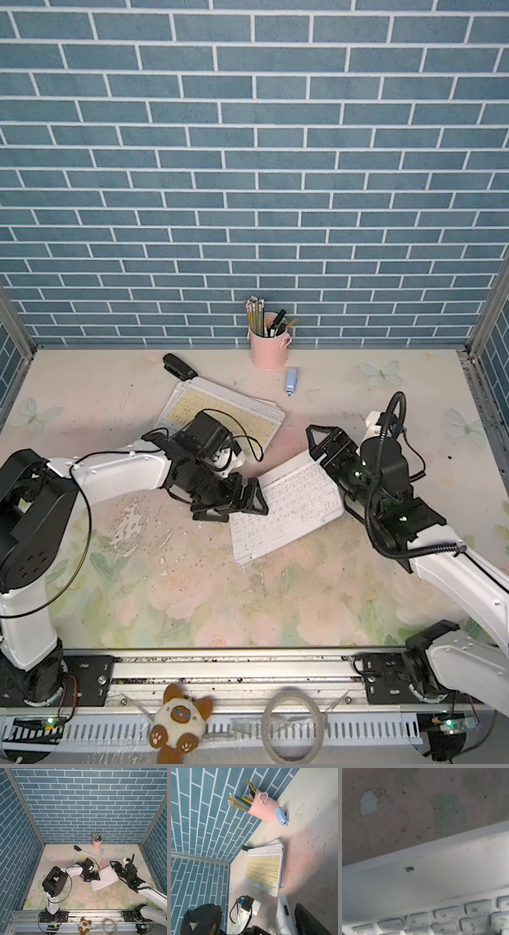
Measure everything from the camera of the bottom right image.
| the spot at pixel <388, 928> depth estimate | 0.079 metres |
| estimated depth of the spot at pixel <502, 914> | 0.074 metres |
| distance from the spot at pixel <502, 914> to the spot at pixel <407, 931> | 0.055 metres |
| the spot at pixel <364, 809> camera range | 0.073 metres |
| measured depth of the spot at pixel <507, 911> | 0.073 metres |
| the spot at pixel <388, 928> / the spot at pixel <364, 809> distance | 0.063 metres |
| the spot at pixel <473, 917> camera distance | 0.076 metres |
